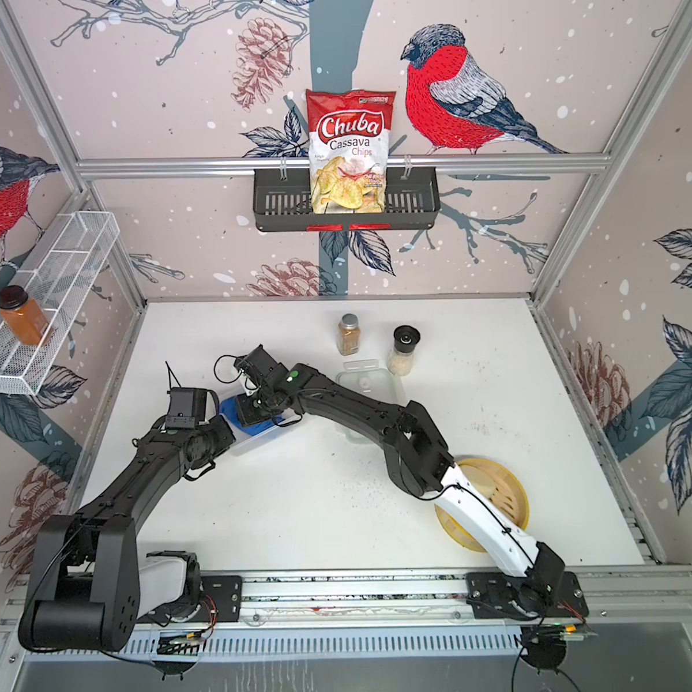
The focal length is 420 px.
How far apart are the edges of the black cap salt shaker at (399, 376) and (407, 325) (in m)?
0.137
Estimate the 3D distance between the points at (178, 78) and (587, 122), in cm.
87.0
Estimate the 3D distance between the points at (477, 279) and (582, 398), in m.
0.420
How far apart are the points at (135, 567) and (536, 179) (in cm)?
111.7
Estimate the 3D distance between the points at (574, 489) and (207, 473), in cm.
75.6
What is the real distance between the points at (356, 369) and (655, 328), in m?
0.625
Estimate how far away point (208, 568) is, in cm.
78.9
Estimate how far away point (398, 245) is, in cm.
117.3
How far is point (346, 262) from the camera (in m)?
1.202
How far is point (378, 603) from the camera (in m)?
0.747
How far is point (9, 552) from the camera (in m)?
0.758
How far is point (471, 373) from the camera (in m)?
1.070
